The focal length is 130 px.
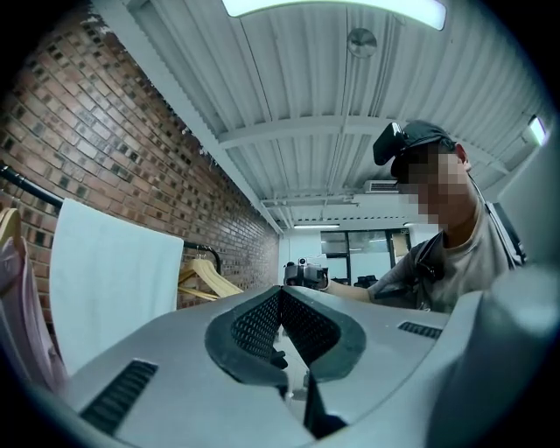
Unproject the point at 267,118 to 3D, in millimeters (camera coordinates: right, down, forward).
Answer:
(-133, -1130, 1198)

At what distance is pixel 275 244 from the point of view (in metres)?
3.897

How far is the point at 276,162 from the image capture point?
187.5cm

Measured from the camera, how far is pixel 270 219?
3.129 metres

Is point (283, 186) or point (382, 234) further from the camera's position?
point (382, 234)

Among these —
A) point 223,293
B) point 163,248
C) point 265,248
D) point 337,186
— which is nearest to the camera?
point 163,248

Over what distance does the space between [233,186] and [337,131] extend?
4.441ft

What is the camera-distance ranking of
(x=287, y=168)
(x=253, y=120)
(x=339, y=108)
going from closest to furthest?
1. (x=339, y=108)
2. (x=253, y=120)
3. (x=287, y=168)

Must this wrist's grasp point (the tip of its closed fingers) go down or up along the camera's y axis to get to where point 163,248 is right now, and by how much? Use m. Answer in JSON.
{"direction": "down", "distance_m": 0.029}

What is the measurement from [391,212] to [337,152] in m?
3.443

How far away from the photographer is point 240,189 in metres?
1.794

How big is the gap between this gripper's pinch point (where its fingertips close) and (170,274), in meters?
0.477

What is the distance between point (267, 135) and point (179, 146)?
84.2cm

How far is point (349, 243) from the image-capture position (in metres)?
4.207

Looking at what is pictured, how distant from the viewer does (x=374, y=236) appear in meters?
4.114

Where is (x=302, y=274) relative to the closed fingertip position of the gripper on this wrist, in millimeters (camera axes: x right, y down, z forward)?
(46, 70, 192)

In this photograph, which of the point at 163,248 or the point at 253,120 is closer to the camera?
the point at 163,248

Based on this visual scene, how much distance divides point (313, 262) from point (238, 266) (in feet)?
5.013

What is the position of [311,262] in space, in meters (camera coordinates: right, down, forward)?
(0.096, 0.119, 0.378)

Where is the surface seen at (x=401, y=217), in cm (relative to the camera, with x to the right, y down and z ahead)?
(451.3, -21.7, 387.6)

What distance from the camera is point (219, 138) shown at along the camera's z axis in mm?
1321

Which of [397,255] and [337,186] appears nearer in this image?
[337,186]

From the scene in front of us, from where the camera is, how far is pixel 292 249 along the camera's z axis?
4.164 meters

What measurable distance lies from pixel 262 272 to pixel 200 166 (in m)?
2.251

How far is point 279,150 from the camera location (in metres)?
1.641

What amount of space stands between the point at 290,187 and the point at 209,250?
218.5 centimetres

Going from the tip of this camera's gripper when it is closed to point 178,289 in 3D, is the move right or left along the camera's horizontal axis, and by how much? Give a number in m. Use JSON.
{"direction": "left", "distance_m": 0.478}
